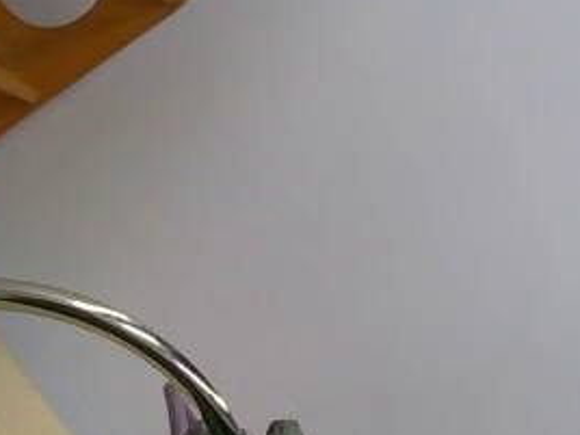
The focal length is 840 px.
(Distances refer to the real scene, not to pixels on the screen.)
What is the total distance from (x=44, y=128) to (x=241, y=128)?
0.566ft

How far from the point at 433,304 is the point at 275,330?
0.478ft

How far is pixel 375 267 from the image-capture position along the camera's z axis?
761 millimetres

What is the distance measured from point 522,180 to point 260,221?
23.9 cm

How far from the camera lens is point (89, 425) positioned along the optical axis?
0.753 meters

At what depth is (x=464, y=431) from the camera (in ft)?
2.526

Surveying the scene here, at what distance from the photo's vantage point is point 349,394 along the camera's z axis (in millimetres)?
763

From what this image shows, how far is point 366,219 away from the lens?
2.494 feet

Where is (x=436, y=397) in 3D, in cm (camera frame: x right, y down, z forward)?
(13.5, 16.6, 76.7)

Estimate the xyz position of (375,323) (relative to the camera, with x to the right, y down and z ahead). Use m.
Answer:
(0.078, 0.097, 0.763)

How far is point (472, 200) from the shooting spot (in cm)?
76.3

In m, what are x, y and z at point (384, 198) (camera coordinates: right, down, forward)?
(0.084, -0.016, 0.760)

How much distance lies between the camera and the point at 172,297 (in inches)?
29.75

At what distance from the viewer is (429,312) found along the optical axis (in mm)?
765

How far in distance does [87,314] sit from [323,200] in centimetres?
63.2

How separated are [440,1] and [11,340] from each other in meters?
0.485

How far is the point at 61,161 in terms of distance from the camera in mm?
750

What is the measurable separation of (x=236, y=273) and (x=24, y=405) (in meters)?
0.214
